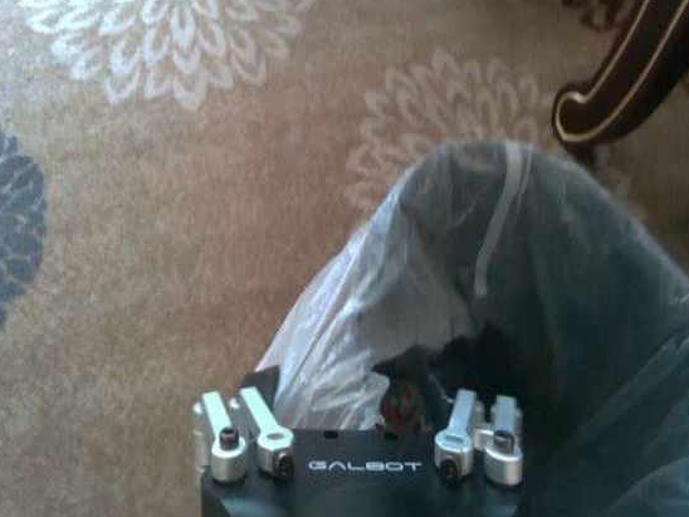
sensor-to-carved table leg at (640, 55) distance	545 millimeters
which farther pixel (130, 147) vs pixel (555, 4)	pixel (555, 4)
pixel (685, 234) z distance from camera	613 millimeters
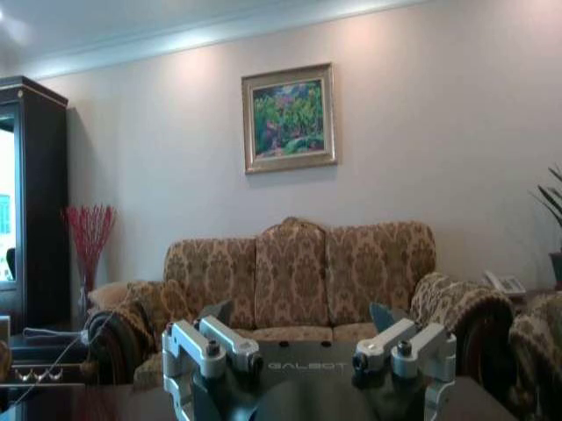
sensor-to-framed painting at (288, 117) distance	2445 millimeters
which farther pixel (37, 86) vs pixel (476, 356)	pixel (37, 86)
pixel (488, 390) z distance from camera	1323 millimeters
